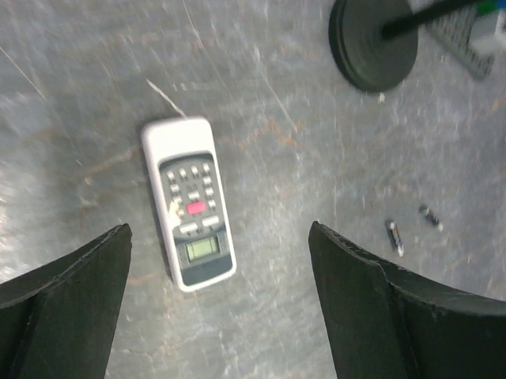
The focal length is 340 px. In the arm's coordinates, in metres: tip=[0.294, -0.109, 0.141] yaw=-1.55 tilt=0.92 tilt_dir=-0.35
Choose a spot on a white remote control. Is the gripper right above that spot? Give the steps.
White remote control: pixel (179, 144)
Where the gripper would land: (149, 209)
Gap right in the picture ≈ 0.018 m
Gap up in the picture ≈ 0.050 m
Picture right, in the arm's axes = (cos(yaw), sin(yaw)) = (cos(-1.55), sin(-1.55)) = (0.021, -1.000)
Picture up, in the arm's axes = (-sin(yaw), cos(yaw)) = (1.000, 0.021)
Move = gap right × picture right + gap up × picture up = 0.018 × (0.021, -1.000) + 0.050 × (1.000, 0.021) = (0.050, -0.017) m
New position = tip + move = (0.294, -0.109) + (0.050, -0.017) = (0.344, -0.126) m
Distance to move = √(0.050² + (-0.017)²) = 0.053 m
Lined up (within 0.02 m)? 0.053 ≥ 0.02, so no
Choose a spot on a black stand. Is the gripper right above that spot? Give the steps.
Black stand: pixel (374, 25)
Where the gripper would land: (149, 209)
Gap right in the picture ≈ 0.218 m
Gap up in the picture ≈ 0.175 m
Picture right, in the arm's axes = (cos(yaw), sin(yaw)) = (cos(-1.55), sin(-1.55)) = (0.021, -1.000)
Picture up, in the arm's axes = (-sin(yaw), cos(yaw)) = (1.000, 0.021)
Move = gap right × picture right + gap up × picture up = 0.218 × (0.021, -1.000) + 0.175 × (1.000, 0.021) = (0.180, -0.214) m
New position = tip + move = (0.294, -0.109) + (0.180, -0.214) = (0.474, -0.323) m
Distance to move = √(0.180² + (-0.214)²) = 0.280 m
Lined up (within 0.02 m)? 0.280 ≥ 0.02, so no
